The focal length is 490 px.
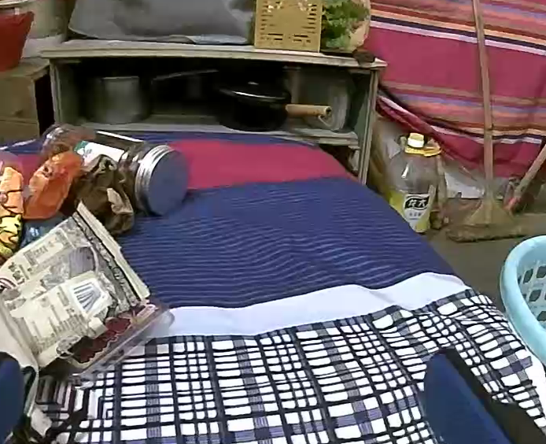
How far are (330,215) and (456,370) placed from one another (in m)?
0.323

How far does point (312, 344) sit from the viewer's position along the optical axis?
27.7cm

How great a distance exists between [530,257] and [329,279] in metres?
0.187

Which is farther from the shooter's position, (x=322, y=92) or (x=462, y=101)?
(x=462, y=101)

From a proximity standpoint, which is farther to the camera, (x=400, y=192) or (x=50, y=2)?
(x=400, y=192)

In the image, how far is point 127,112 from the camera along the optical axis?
115.1cm

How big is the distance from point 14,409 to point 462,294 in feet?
0.975

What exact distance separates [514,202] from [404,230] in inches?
58.38

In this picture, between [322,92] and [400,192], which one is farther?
[400,192]

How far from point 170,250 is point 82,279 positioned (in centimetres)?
10.6

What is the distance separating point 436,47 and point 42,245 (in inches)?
59.54

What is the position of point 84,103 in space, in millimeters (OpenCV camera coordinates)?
(-472, -300, 1136)

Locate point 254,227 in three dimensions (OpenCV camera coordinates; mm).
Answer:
(-15, 4, 395)

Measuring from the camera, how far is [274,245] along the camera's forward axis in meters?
0.371

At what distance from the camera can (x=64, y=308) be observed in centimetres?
24.6

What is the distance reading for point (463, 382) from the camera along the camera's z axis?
9.3 cm

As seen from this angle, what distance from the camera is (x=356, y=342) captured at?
0.281 m

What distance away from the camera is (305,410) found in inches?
9.07

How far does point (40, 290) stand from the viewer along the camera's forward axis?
0.250m

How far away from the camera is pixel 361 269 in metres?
0.348

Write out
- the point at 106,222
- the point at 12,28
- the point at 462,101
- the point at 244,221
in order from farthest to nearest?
1. the point at 462,101
2. the point at 12,28
3. the point at 244,221
4. the point at 106,222

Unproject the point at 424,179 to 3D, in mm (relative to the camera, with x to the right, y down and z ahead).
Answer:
(458, -127, 1414)

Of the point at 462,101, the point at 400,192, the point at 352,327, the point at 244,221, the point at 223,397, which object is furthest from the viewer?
the point at 462,101
